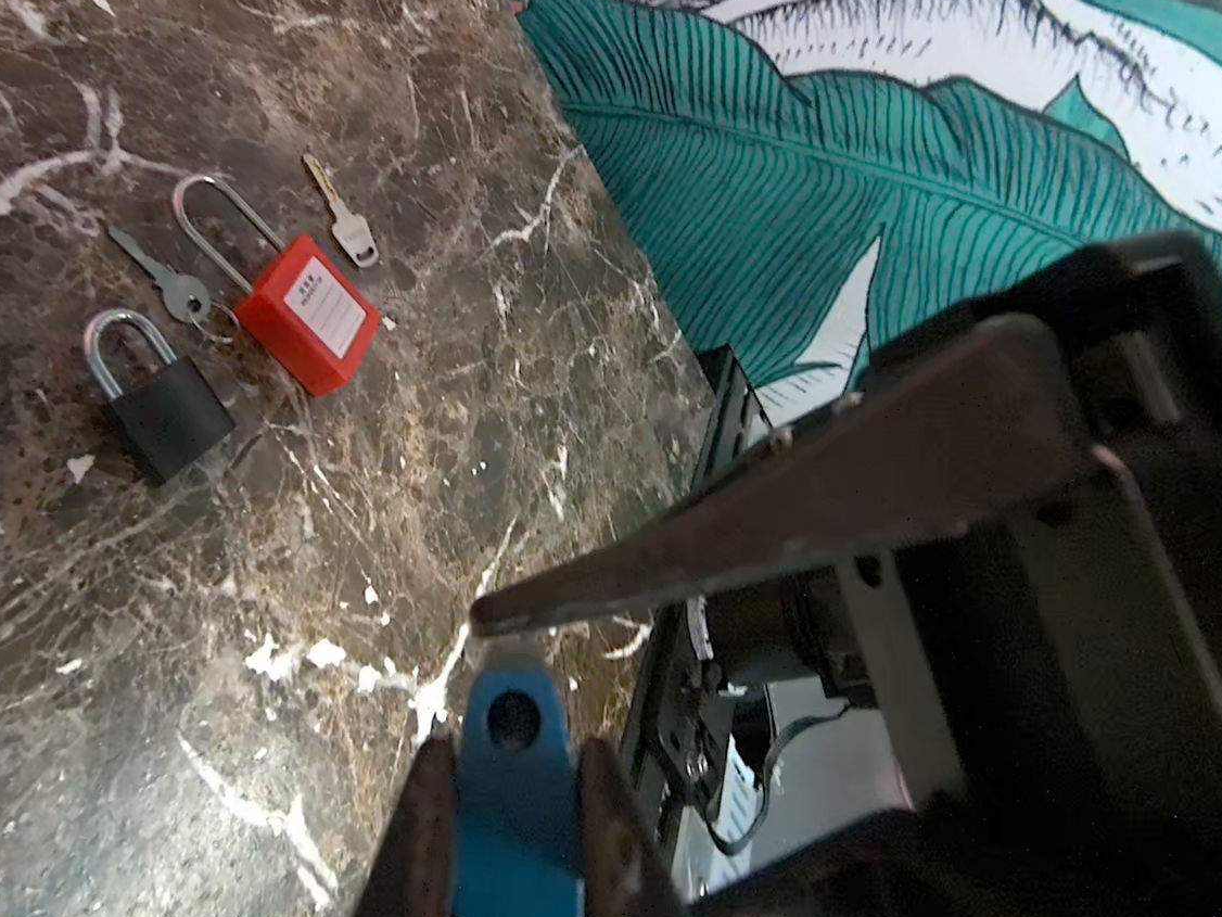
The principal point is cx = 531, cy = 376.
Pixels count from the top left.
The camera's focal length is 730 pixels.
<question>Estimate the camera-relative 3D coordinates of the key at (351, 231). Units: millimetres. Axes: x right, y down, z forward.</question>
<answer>(-74, -55, 333)</answer>
